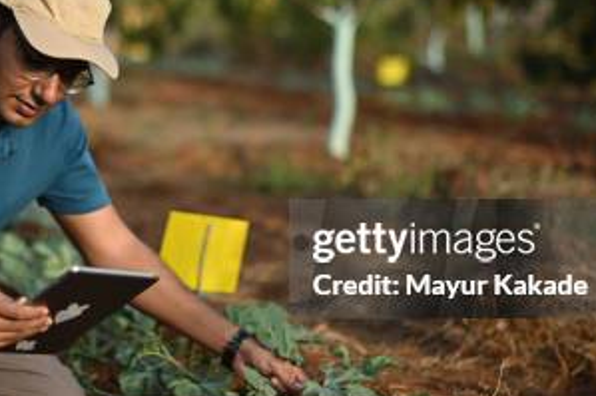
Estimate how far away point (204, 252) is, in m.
3.605
